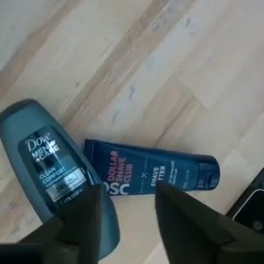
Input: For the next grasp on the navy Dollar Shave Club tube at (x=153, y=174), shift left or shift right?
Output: right
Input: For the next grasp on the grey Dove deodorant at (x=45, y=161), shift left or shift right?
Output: left
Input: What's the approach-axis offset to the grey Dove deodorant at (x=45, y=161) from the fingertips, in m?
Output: about 0.040 meters
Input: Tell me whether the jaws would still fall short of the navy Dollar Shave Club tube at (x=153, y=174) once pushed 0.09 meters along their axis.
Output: no
